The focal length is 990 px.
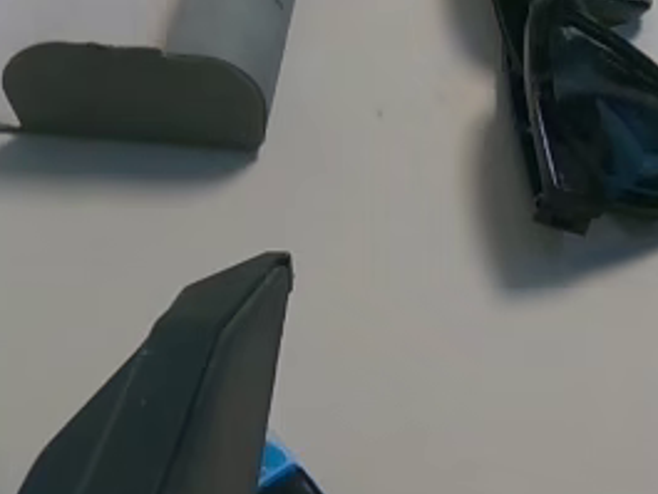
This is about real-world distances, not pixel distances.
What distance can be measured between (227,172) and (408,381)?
74mm

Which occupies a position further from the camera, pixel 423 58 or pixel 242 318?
pixel 423 58

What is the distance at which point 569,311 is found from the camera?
21.6 cm

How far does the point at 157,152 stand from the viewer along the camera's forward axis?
0.822 feet

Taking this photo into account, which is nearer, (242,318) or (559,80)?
(242,318)

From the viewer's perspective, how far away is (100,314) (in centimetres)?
21.7

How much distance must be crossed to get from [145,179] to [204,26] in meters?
0.04

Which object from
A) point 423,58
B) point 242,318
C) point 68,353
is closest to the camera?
point 242,318

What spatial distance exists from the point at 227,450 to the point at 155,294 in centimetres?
12.2

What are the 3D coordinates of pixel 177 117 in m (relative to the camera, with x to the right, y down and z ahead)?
(-0.036, -0.031, 0.246)

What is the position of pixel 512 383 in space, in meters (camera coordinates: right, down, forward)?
(0.038, 0.029, 0.203)

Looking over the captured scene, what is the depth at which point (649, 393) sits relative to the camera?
200 mm

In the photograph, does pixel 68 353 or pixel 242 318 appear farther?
pixel 68 353

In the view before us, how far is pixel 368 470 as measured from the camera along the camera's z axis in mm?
190

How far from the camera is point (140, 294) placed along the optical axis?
0.722ft

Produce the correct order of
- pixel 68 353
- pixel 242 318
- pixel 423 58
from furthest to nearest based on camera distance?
pixel 423 58
pixel 68 353
pixel 242 318

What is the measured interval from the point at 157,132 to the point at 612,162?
0.365ft

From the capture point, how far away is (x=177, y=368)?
99mm

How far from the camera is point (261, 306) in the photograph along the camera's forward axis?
11.6 centimetres

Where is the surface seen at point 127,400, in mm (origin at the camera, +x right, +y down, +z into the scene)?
(-18, 14, 95)

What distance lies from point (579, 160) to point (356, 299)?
6.3 cm

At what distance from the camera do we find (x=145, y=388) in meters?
0.10
